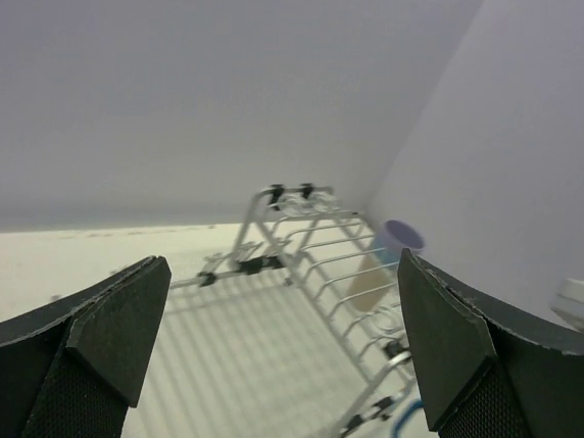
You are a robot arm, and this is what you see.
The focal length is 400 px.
The camera depth at the surface at (280, 331) is 0.693 meters.
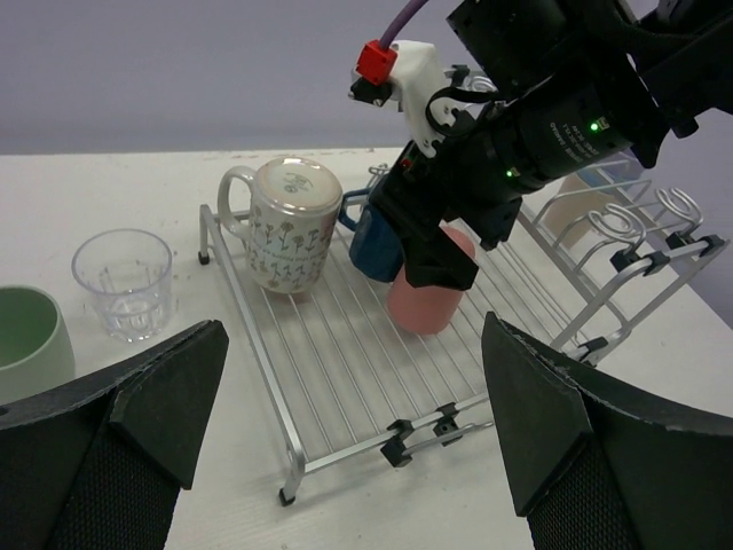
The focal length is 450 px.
The camera depth at the surface at (409, 189) is 0.304 meters.
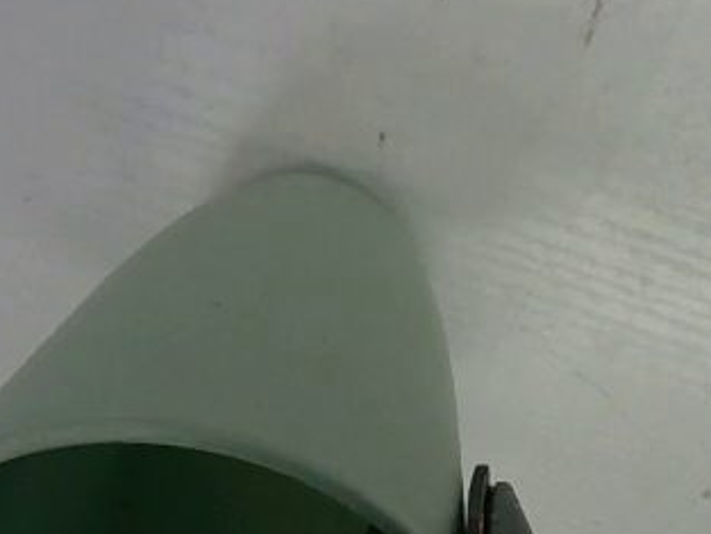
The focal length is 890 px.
The camera depth at the surface at (405, 162) is 0.194 meters.
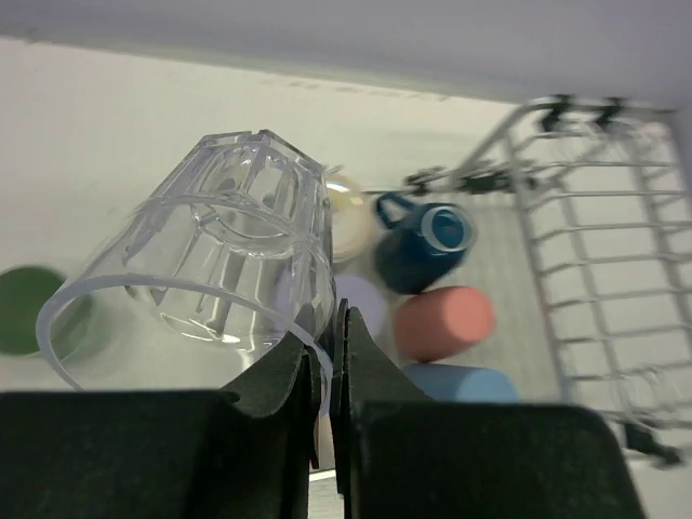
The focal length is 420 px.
The camera depth at the surface at (378, 317) is 0.342 meters.
